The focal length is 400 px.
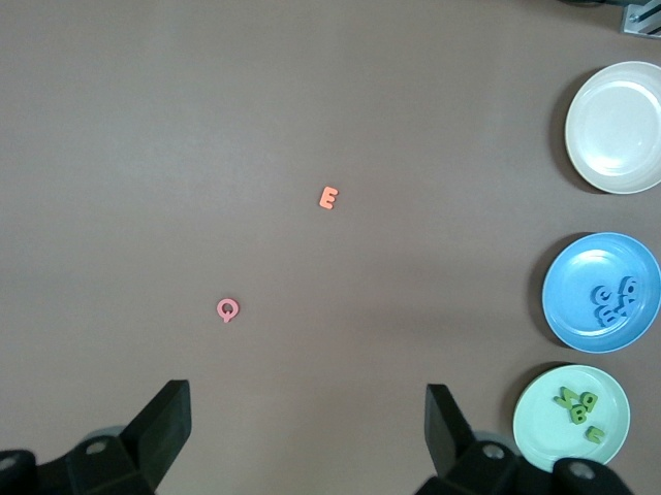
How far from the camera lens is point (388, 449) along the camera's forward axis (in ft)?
2.218

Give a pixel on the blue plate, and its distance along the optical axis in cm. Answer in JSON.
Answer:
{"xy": [573, 284], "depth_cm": 65.1}

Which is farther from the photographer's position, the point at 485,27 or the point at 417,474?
the point at 417,474

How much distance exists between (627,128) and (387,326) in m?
0.495

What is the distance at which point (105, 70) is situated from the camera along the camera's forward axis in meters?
0.595

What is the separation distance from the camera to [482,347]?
2.176ft

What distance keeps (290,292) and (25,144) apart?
1.511 ft

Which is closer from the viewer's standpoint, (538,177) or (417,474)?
(538,177)

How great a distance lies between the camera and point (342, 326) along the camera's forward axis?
0.650 metres

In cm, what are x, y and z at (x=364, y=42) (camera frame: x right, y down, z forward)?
(4.6, -31.8, 60.5)

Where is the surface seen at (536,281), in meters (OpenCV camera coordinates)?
(0.333, 0.048, 0.655)

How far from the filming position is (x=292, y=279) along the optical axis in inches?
25.16

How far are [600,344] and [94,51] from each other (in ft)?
3.009

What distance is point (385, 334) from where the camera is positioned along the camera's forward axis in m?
0.654

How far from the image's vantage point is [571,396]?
2.196ft

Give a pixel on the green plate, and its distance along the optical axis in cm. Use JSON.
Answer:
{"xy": [542, 423], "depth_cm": 67.6}

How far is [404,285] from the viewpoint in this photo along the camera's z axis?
2.122 feet

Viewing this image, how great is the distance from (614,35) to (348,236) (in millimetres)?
518
